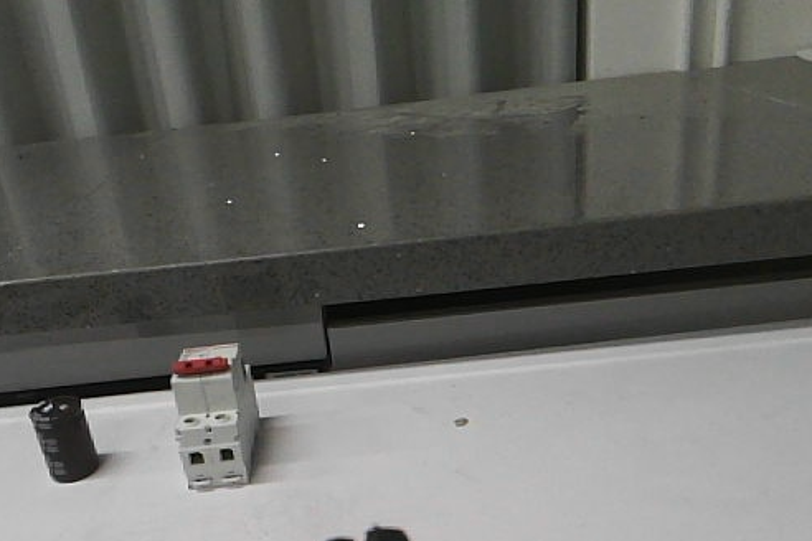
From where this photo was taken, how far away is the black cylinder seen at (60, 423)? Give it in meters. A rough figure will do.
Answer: 0.48 m.
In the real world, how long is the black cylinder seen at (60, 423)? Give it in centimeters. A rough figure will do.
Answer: 5 cm.
